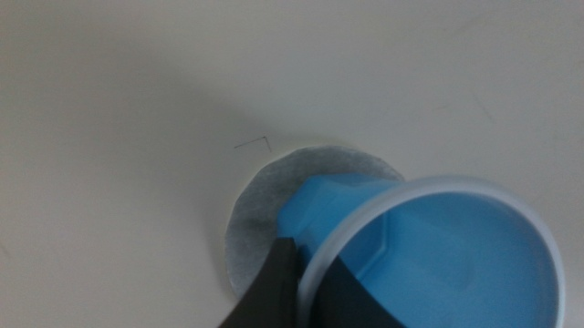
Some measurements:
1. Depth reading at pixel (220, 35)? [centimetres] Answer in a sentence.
Pixel (220, 35) appears at a camera distance of 18.9 cm.
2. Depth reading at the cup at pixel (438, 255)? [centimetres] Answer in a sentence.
The cup at pixel (438, 255) appears at a camera distance of 17.1 cm.
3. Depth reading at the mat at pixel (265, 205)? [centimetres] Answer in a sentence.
The mat at pixel (265, 205) appears at a camera distance of 18.5 cm.
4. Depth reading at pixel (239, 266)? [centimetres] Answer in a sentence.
Pixel (239, 266) appears at a camera distance of 18.2 cm.
